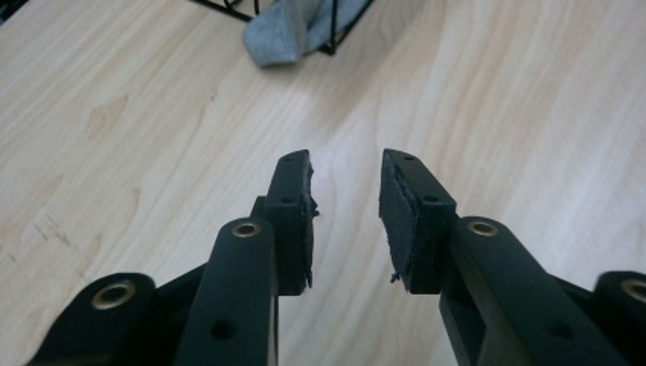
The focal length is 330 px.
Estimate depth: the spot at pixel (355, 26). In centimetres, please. Maybe 21.6 centimetres.
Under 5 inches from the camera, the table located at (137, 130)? no
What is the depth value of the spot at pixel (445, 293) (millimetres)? Close to 80 millimetres.
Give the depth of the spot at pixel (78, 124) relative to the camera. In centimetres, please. The depth is 22.9 centimetres.
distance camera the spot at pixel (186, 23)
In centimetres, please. Looks like 24.9 centimetres.
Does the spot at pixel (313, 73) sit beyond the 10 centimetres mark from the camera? yes
